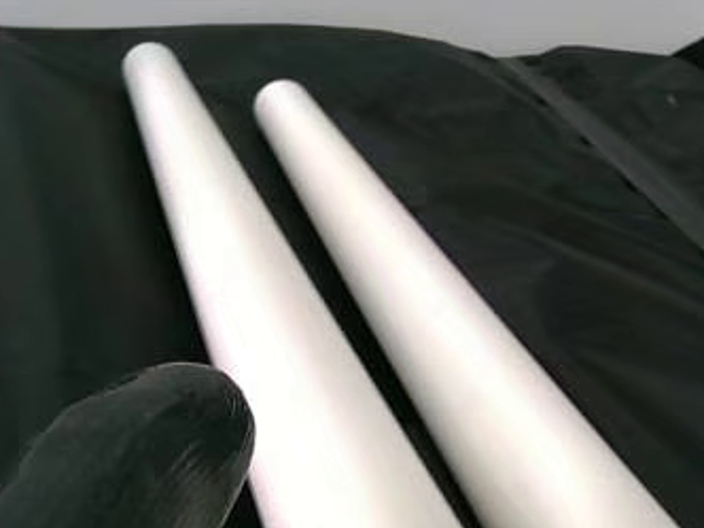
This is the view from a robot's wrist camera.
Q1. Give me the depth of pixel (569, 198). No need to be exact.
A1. 31cm.

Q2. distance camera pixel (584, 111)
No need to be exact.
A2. 39cm.

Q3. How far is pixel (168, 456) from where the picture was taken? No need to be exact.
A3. 8cm.

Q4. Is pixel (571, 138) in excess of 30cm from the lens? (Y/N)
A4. Y.

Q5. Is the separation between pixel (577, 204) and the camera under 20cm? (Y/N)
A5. N.

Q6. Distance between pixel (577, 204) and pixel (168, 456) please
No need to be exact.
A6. 25cm.

